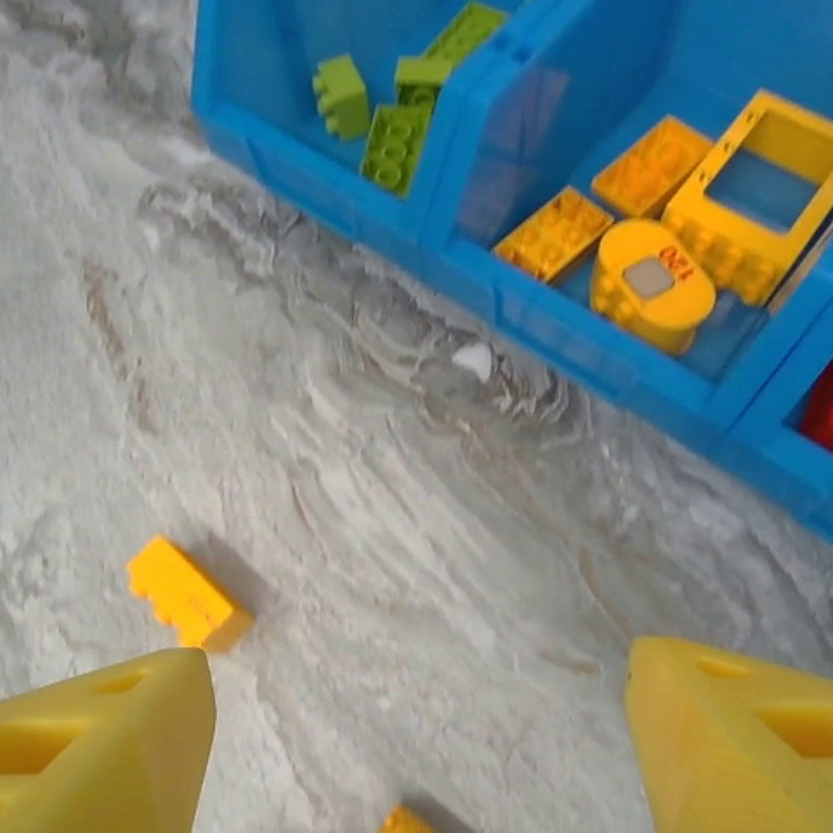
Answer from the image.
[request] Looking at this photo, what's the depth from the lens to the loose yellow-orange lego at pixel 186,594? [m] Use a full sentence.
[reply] The depth of the loose yellow-orange lego at pixel 186,594 is 0.270 meters.
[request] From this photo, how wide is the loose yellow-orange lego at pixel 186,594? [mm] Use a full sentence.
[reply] The width of the loose yellow-orange lego at pixel 186,594 is 25 millimeters.
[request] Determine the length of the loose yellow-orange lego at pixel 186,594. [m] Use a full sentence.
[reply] The estimated length of the loose yellow-orange lego at pixel 186,594 is 0.055 meters.
